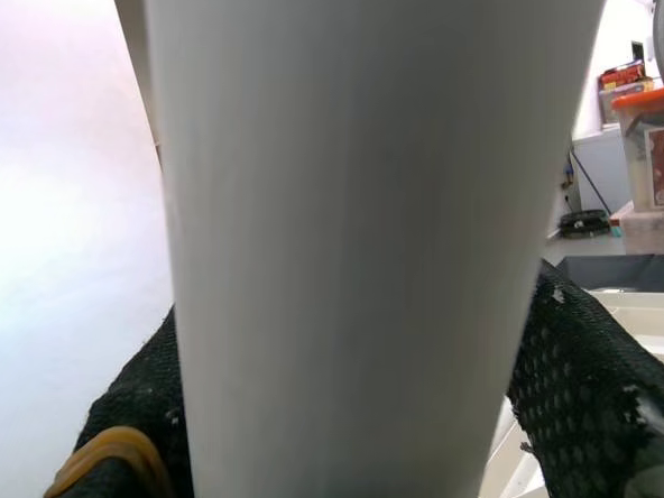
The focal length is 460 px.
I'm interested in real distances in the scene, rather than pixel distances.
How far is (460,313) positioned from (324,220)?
0.071ft

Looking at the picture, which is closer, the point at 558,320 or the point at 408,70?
the point at 408,70

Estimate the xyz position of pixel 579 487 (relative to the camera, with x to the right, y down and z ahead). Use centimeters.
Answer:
(3.3, 3.2, 6.1)

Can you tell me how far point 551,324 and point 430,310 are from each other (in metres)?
0.025

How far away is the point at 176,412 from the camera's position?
0.200ft

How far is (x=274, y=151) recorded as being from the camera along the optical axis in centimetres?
4.7

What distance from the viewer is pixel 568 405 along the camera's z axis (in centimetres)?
6.3

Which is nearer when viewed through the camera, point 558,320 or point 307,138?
point 307,138

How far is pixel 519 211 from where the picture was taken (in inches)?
2.13

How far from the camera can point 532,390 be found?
70 mm

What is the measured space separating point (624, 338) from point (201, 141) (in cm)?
6.2

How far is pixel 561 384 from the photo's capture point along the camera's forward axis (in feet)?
0.212

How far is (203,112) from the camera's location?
4.8cm

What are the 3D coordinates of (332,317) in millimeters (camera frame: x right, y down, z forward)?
(0, 8, 54)

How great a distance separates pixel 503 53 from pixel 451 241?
0.068ft

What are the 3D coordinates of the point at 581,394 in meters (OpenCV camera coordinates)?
(0.034, 0.020, 0.062)

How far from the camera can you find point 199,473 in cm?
6.2

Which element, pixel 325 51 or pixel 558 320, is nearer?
pixel 325 51

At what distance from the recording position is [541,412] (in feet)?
0.224
